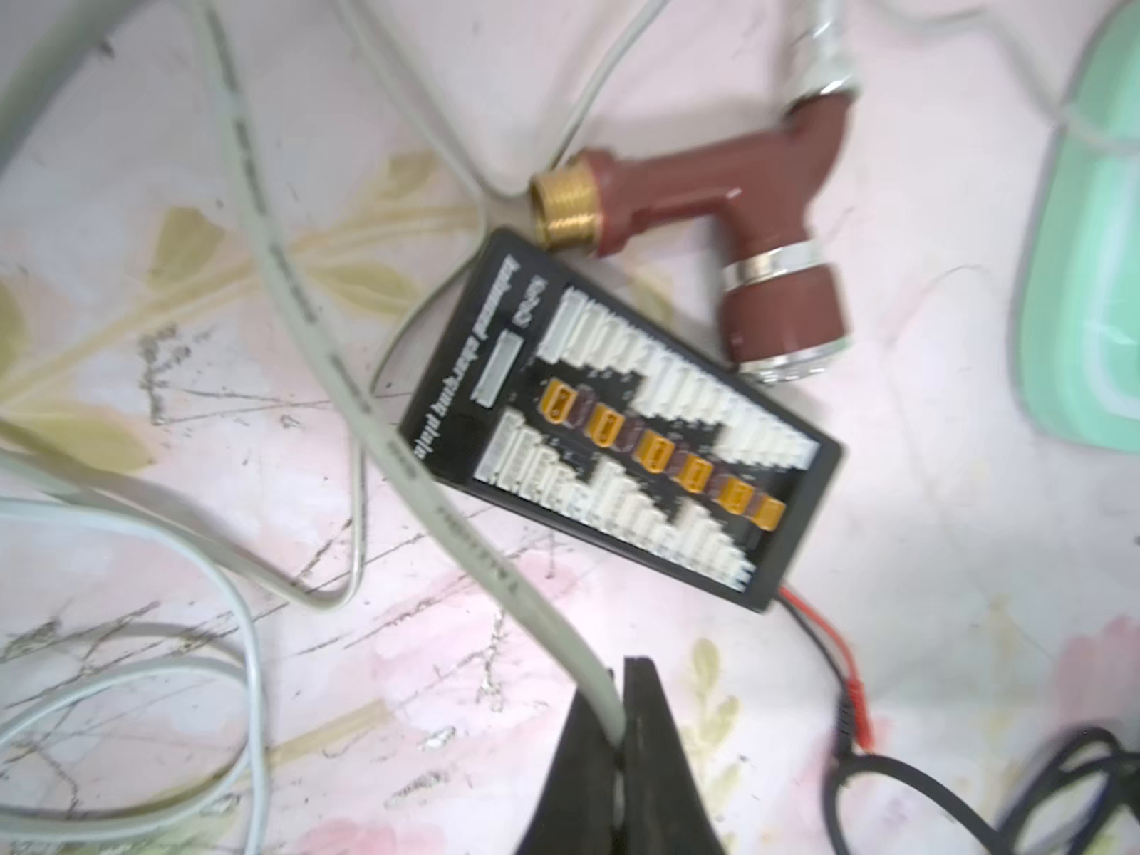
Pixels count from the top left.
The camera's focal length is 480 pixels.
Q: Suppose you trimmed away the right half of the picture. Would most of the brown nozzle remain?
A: No.
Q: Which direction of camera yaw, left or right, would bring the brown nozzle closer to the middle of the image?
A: Right.
